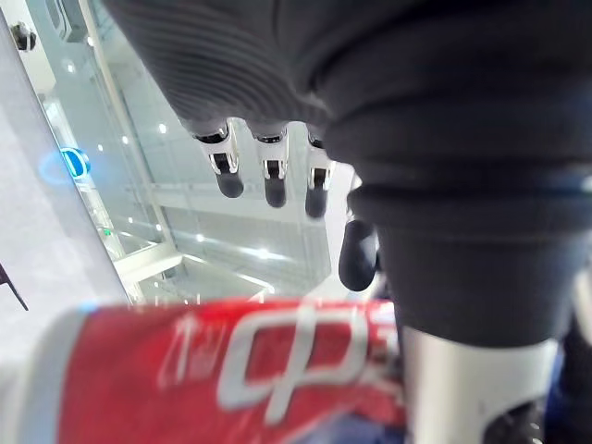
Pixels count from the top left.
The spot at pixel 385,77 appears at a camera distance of 46 millimetres.
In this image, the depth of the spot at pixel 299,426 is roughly 69 millimetres.
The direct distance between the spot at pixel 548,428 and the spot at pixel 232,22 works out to 133 millimetres.
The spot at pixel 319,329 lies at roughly 81 millimetres from the camera.
